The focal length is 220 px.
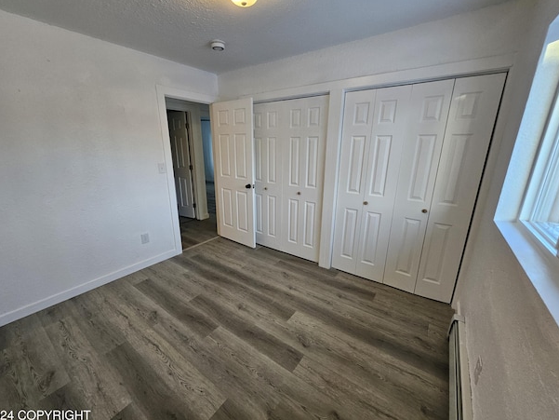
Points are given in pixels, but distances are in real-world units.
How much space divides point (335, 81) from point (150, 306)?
270 cm

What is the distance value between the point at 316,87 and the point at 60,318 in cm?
311

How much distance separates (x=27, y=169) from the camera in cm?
171

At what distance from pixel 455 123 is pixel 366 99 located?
73 centimetres

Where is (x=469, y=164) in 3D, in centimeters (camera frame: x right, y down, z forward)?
(146, -35, 176)

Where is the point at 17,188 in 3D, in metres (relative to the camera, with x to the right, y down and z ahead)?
(-2.07, -0.17, 1.68)

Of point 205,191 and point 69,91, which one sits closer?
point 69,91

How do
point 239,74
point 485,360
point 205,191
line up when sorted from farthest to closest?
point 205,191 > point 239,74 > point 485,360

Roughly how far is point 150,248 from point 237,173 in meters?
1.42

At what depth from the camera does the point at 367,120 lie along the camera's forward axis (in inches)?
82.2

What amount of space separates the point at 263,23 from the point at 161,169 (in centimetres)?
180

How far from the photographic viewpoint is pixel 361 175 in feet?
7.28

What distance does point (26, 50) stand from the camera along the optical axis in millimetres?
1635

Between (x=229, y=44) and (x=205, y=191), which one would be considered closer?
(x=229, y=44)

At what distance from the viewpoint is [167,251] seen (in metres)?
2.78

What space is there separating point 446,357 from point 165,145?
10.4 ft

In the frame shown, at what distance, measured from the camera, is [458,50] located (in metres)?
1.67

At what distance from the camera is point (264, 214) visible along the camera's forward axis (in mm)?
3065

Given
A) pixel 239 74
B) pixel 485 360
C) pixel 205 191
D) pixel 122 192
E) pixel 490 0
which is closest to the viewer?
pixel 485 360

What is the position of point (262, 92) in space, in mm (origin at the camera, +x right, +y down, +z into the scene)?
(-208, -1389, 2632)

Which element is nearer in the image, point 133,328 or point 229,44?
point 133,328

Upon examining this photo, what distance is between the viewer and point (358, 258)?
2406 mm

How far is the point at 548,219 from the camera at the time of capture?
3.57 feet
